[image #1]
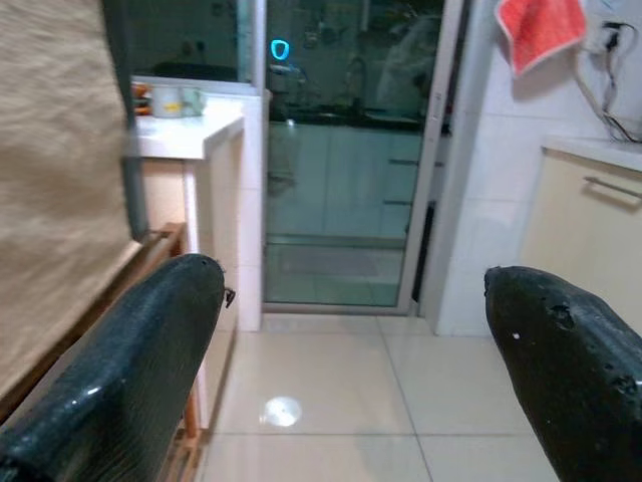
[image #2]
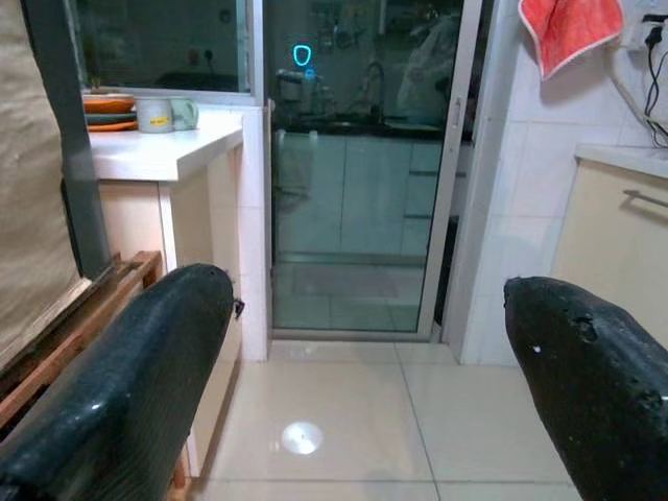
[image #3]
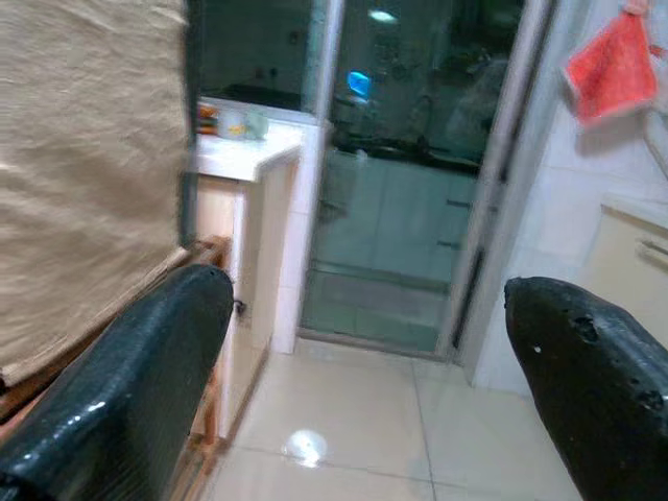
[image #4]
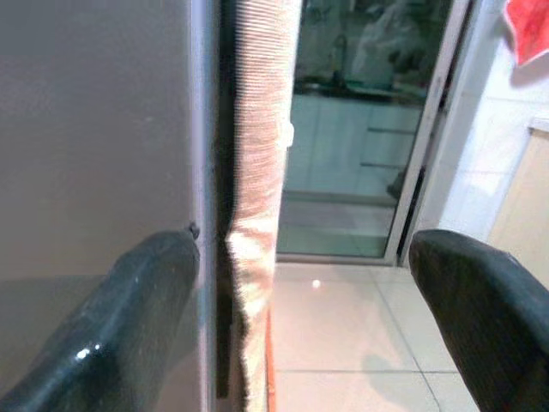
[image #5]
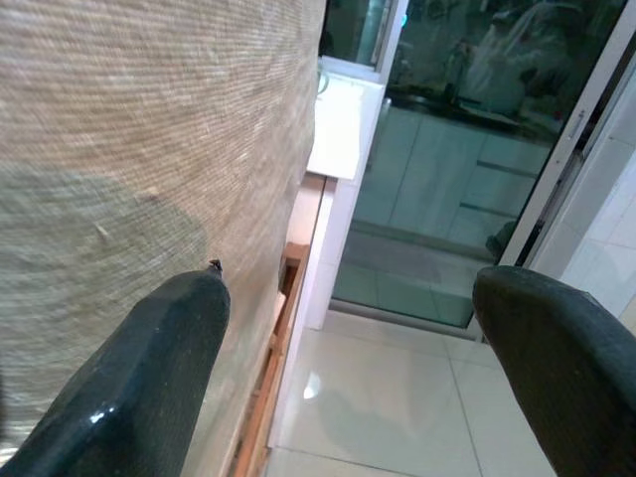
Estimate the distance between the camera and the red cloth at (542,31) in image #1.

104.3cm

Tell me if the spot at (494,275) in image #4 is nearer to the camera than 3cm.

nope

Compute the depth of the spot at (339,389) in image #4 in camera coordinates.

97.0cm

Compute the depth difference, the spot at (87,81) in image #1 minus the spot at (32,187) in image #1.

7.9cm

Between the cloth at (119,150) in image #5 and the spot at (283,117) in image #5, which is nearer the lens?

the cloth at (119,150) in image #5

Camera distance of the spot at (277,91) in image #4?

16.9cm

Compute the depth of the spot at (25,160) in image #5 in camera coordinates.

7.2cm

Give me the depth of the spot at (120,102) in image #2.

87.4cm

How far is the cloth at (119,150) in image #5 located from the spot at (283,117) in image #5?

11.7cm

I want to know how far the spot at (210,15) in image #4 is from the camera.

14.8cm

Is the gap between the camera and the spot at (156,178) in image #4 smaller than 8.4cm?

nope

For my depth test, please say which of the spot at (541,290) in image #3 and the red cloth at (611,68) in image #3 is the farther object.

the red cloth at (611,68) in image #3

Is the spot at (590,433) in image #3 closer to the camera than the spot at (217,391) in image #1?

yep

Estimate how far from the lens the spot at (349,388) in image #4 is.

97.6cm

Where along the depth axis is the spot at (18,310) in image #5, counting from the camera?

8.4cm

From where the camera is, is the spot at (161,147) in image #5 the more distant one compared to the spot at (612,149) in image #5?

nope

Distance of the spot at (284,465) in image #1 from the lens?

93.2cm

